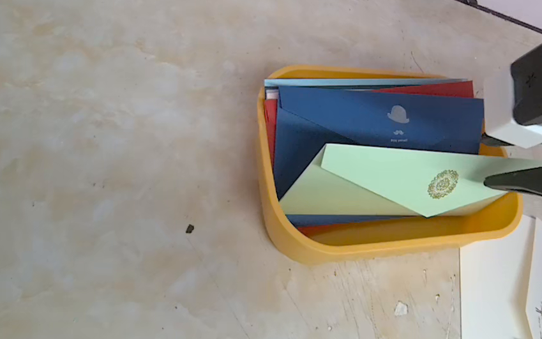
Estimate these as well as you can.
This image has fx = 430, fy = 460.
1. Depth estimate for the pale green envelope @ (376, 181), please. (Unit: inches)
I'd say 12.3 in.
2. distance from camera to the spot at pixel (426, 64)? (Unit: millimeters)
Roughly 519 mm from the viewpoint.
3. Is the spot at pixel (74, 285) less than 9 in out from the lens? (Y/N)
N
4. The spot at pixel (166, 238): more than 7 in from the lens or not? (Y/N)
Y
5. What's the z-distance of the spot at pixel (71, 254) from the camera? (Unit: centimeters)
Its depth is about 33.3 cm.
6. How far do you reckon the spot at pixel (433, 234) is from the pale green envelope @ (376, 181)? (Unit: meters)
~0.126 m
